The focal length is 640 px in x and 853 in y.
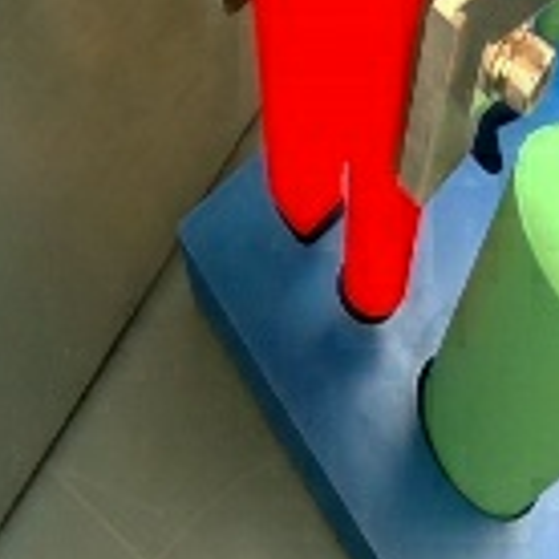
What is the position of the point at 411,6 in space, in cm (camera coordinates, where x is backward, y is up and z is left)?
(-11.2, 3.7, -2.4)

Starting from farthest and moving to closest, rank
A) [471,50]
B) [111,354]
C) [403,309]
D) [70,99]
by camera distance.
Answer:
[111,354] → [70,99] → [403,309] → [471,50]

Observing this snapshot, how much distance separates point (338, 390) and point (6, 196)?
0.13 meters

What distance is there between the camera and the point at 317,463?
209 millimetres

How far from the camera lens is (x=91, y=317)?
0.26 metres

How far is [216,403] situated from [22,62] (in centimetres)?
12.5

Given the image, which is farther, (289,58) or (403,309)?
(403,309)

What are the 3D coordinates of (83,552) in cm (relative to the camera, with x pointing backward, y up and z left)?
(-24.7, -7.6, 7.3)

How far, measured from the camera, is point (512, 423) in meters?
0.15

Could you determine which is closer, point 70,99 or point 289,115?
point 289,115

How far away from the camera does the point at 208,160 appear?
287mm

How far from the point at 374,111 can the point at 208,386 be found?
0.15 metres

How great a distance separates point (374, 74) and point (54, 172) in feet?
0.52

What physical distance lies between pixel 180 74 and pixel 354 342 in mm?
121

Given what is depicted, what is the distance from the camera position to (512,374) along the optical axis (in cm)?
14.1

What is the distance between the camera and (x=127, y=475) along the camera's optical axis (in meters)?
0.26

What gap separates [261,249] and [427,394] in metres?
0.07

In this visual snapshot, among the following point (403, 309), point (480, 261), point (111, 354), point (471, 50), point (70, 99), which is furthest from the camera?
point (111, 354)

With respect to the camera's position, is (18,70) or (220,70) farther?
(220,70)

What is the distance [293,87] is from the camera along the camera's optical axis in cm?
15.6

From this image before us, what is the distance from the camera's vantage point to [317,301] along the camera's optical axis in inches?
8.82

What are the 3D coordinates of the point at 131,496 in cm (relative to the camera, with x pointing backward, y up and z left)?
(-25.3, -6.2, 5.7)

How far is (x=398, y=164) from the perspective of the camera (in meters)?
0.14
